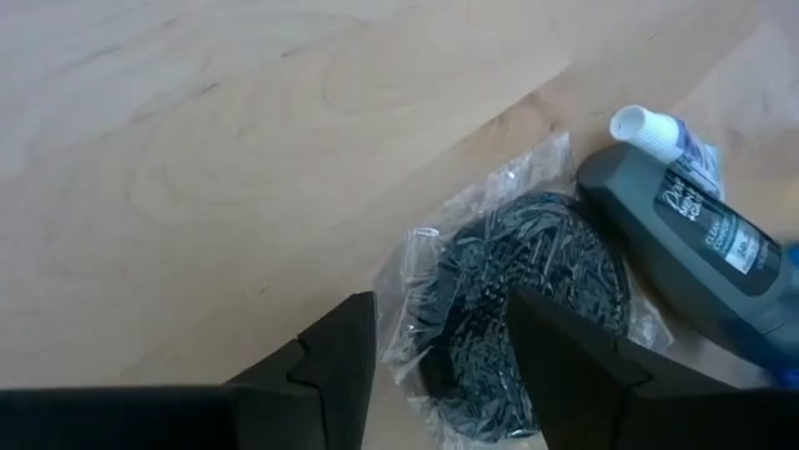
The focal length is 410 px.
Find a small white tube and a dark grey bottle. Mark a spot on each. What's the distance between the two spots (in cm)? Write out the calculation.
Small white tube: at (656, 131), depth ≈ 15.9 cm
Dark grey bottle: at (681, 240), depth ≈ 14.4 cm
Difference in the image plane ≈ 4.3 cm
Depth difference = 15.9 - 14.4 = 1.5 cm
Distance = √(difference in the image plane² + depth difference²) = √(4.3² + 1.5²) = 4.6 cm
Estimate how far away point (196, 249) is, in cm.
9.9
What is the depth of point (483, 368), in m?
0.123
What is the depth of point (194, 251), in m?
0.099
